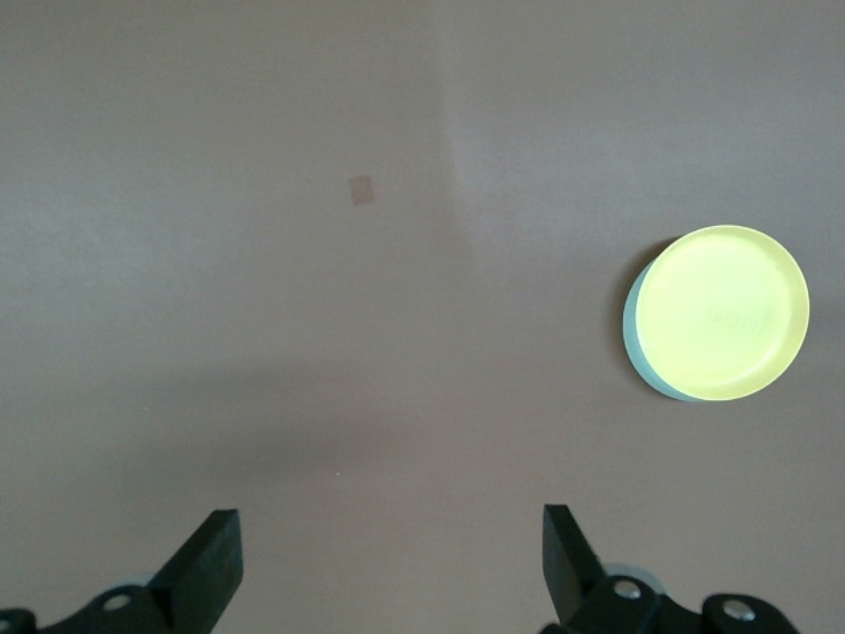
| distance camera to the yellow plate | 56 centimeters. |
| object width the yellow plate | 18 centimeters. |
